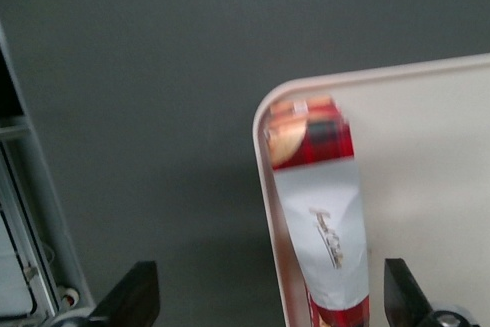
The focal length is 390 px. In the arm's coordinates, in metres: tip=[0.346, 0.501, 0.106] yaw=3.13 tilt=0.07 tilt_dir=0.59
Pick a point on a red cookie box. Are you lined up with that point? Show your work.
Red cookie box: at (320, 222)
Where the gripper would land: (287, 180)
Error right in the picture ≈ 0.023 m
Error up in the picture ≈ 0.006 m (as if seen from straight overhead; perspective puts the point's pixel below the landing spot)
Picture right, in the arm's axes = (cos(yaw), sin(yaw)) = (cos(3.13), sin(3.13)) = (-1.000, 0.012)
Picture up, in the arm's axes = (-sin(yaw), cos(yaw)) = (-0.012, -1.000)
Move = error right × picture right + error up × picture up = 0.023 × (-1.000, 0.012) + 0.006 × (-0.012, -1.000) = (-0.023, -0.006) m
Target = tip + move = (0.346, 0.501) + (-0.023, -0.006) = (0.323, 0.495) m
Length of the move = √((-0.023)² + (-0.006)²) = 0.024 m
Lined up (within 0.02 m)? 0.024 ≥ 0.02, so no
